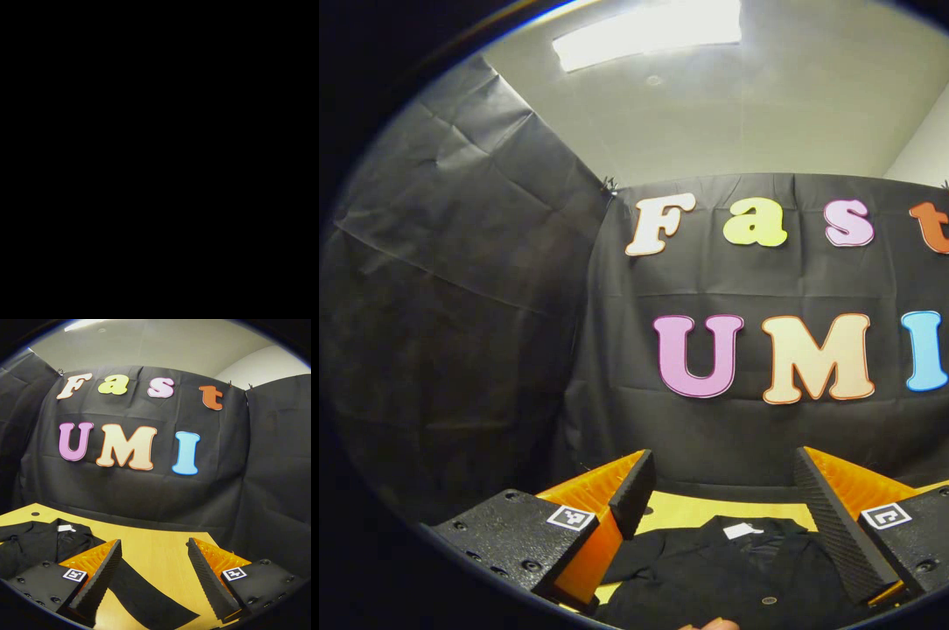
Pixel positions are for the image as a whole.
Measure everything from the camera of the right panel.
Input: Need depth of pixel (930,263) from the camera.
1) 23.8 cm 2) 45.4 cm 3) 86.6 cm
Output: 2
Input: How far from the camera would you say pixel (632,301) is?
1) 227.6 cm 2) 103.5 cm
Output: 2
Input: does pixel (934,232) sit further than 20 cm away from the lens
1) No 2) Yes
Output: 2
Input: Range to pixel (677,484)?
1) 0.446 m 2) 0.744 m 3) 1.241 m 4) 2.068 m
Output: 2
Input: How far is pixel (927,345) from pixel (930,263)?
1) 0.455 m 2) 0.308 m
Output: 2
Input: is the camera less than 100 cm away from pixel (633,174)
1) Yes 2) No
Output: 2
